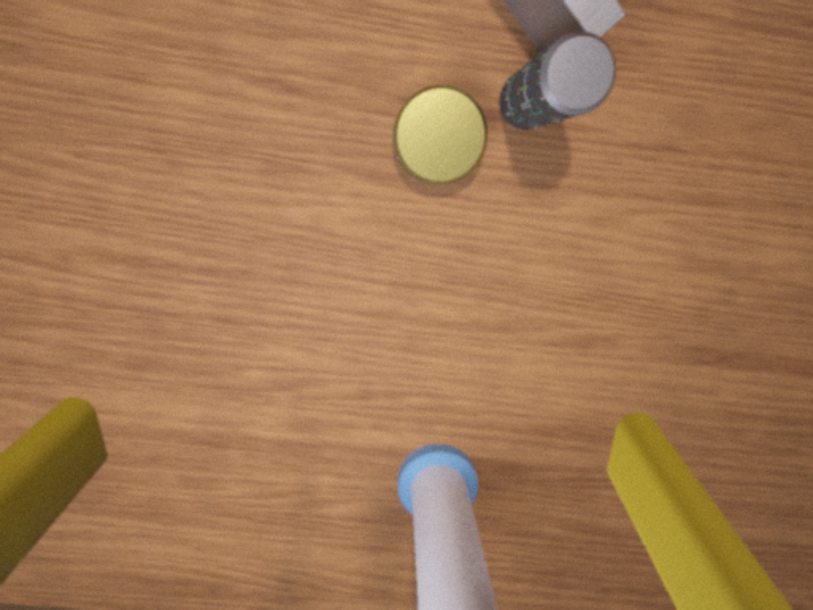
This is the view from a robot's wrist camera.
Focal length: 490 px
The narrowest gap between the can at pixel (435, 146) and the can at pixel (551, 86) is 21 mm.
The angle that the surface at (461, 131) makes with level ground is 0 degrees.
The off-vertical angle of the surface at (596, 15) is 90 degrees.
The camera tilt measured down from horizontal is 75 degrees.
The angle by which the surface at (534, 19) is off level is 90 degrees.
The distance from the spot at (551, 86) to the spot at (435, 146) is 125 mm.
